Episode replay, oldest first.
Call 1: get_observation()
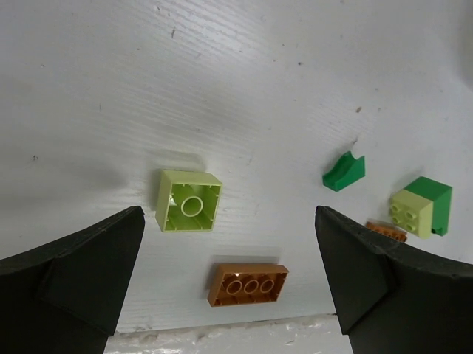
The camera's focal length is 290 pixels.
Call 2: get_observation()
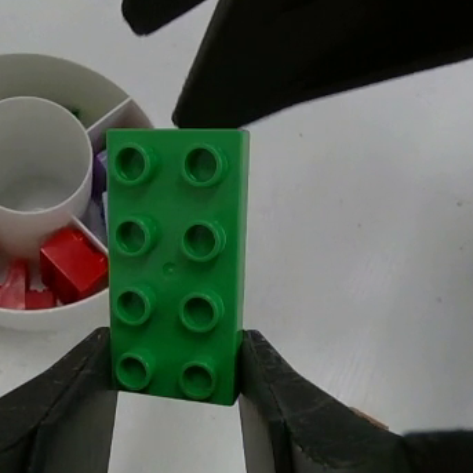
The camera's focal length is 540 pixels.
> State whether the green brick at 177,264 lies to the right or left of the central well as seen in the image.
right
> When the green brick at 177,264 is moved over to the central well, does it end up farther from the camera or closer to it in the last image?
farther
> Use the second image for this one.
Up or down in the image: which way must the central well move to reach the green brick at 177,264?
down
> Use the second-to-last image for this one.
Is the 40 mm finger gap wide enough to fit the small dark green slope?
Yep
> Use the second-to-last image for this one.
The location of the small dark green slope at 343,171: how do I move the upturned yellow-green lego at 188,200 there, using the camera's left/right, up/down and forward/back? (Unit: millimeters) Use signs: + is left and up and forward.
(-114, 19, 60)
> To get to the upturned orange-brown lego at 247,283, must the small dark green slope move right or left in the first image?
left
